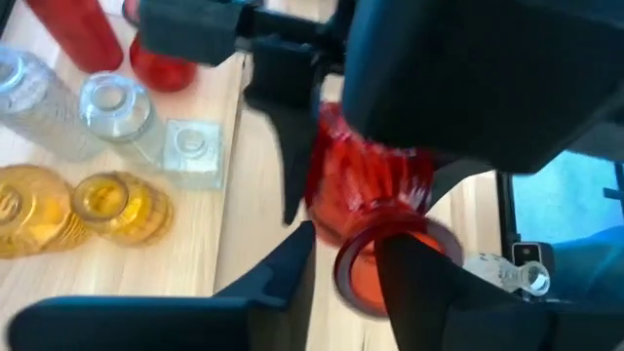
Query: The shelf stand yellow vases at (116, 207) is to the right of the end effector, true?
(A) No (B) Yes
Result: A
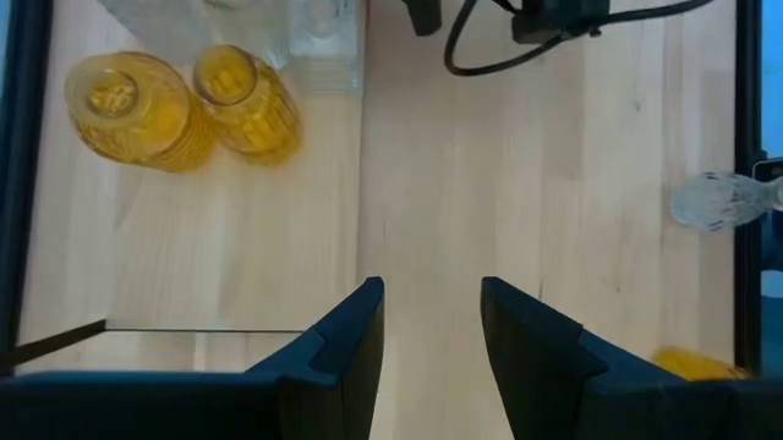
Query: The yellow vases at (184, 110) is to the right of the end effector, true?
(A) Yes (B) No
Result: B
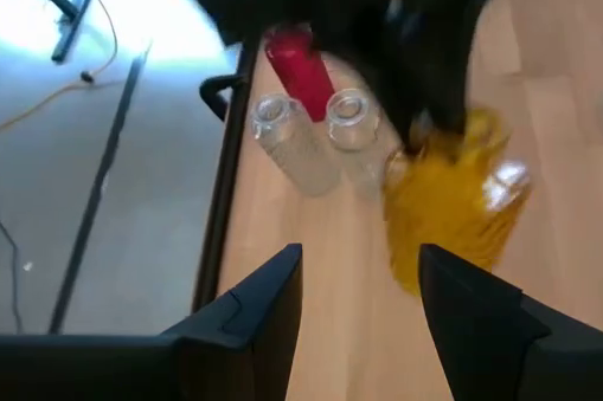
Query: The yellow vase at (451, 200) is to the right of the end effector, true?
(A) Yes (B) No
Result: A
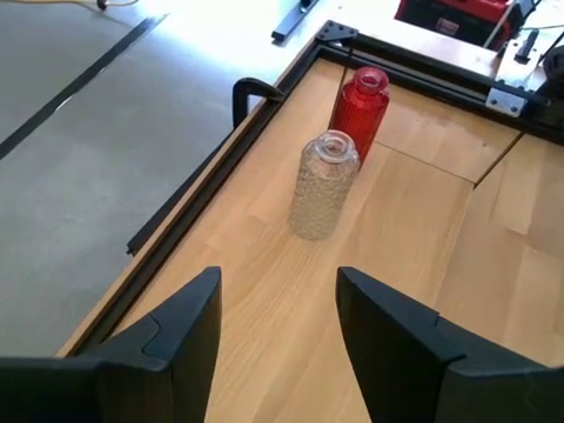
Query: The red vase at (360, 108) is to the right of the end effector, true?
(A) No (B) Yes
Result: B
